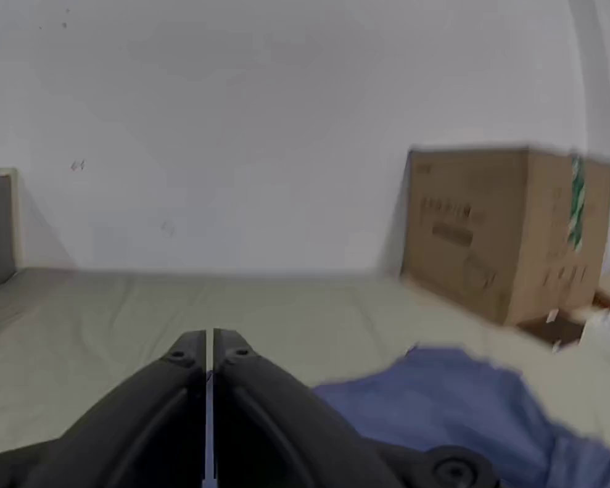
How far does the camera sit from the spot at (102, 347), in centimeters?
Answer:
That's 65.2 centimeters.
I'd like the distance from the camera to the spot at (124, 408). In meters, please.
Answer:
Maybe 0.066 meters.
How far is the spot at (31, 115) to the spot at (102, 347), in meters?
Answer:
That's roughly 0.923 meters.
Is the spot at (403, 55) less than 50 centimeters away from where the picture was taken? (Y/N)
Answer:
N
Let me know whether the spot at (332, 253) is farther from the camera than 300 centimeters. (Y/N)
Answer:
N
